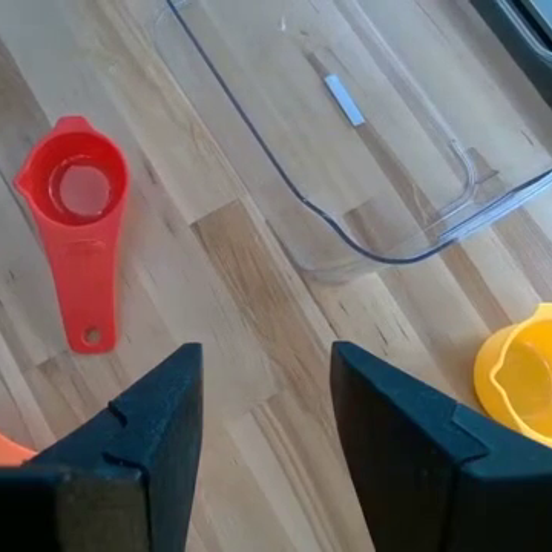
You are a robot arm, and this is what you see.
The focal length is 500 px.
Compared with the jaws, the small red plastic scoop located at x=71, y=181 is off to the left.
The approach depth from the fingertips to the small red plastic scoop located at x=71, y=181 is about 0.217 m.
